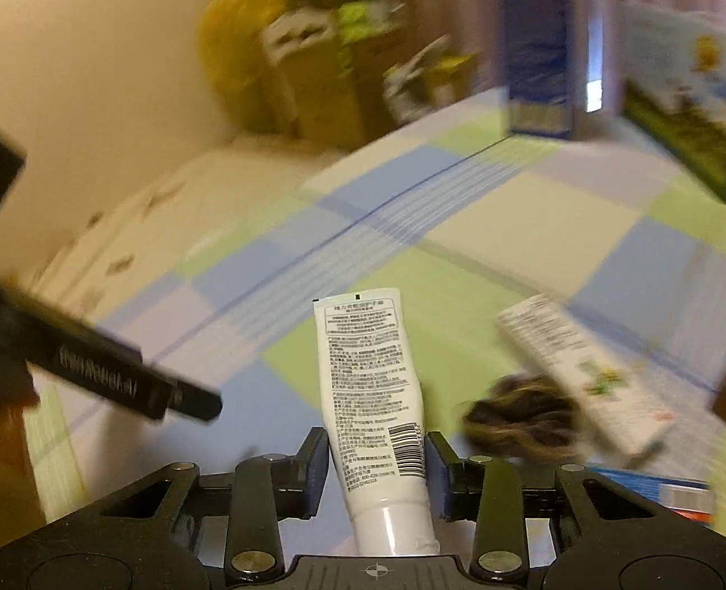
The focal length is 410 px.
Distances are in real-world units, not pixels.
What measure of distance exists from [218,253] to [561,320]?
33.3cm

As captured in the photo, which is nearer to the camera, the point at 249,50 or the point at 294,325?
the point at 294,325

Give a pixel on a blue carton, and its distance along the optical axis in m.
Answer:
(541, 40), 0.409 m

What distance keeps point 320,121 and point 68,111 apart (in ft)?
3.089

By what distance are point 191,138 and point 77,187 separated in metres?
0.493

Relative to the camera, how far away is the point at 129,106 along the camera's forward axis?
1.299 metres

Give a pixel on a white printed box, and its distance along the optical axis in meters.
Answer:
(586, 372), 0.209 meters

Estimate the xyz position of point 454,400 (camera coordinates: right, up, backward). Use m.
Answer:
(0.055, -0.063, -0.243)

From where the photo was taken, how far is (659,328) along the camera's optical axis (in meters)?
0.248

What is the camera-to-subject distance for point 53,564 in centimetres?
4.2

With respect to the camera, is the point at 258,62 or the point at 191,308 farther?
the point at 258,62

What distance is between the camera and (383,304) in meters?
0.186

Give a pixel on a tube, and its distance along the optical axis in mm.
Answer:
(372, 395), 150 mm

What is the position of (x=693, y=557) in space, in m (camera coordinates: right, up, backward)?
(0.054, -0.041, -0.042)

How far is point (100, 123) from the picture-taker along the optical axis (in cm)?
125.3

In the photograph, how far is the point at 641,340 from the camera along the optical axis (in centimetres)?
24.5

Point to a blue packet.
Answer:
(659, 491)

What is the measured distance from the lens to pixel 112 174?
137.8 centimetres

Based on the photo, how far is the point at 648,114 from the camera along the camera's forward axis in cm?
46.1

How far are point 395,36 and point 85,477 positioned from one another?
4.367ft

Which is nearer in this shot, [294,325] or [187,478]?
[187,478]

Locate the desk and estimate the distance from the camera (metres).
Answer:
(490,220), 0.376 metres
